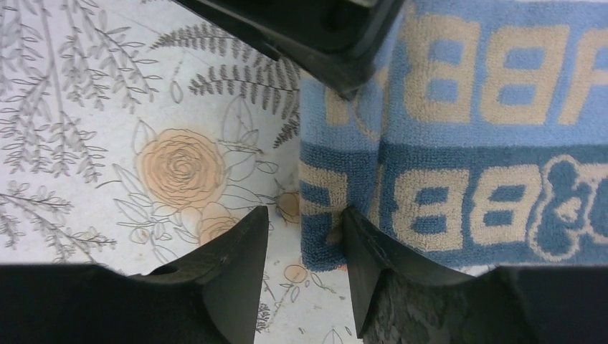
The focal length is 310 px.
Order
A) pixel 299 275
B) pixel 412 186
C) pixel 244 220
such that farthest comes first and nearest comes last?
1. pixel 299 275
2. pixel 412 186
3. pixel 244 220

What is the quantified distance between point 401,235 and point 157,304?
0.125 meters

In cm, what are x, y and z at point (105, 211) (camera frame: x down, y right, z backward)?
(1.7, -9.7, -14.9)

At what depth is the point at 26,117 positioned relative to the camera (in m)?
0.133

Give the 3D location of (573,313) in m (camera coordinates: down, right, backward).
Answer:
(0.014, 0.027, -0.031)

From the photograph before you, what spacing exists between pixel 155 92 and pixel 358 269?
0.113m

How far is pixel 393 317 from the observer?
6.2 cm

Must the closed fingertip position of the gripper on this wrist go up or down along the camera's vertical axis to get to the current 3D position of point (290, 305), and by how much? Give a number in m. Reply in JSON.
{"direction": "down", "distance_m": 0.056}

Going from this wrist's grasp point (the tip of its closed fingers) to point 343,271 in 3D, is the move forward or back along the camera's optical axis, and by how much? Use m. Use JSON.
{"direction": "forward", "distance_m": 0.024}

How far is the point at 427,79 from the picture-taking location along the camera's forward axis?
132 mm

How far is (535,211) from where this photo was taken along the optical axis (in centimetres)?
15.2

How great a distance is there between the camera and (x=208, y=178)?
5.90 inches

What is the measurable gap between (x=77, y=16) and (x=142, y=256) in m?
0.112

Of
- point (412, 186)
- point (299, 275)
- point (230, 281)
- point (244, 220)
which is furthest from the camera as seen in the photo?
point (299, 275)

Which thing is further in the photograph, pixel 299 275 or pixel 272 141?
pixel 299 275

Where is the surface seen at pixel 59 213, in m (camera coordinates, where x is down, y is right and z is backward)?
(0.018, -0.118, -0.147)

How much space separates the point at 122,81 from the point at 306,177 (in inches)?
3.53

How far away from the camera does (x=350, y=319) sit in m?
0.183

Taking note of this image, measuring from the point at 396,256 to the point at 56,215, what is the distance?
0.157 meters

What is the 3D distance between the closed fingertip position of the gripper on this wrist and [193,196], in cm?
5.5

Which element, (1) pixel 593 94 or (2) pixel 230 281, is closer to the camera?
(2) pixel 230 281

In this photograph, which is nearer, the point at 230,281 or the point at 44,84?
the point at 230,281

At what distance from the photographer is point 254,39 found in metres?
0.116

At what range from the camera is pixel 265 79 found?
0.140 meters

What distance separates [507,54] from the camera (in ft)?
0.436

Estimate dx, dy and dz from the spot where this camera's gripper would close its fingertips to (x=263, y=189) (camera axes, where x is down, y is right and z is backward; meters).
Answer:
(-0.011, -0.021, -0.005)

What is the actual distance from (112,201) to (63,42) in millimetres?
71
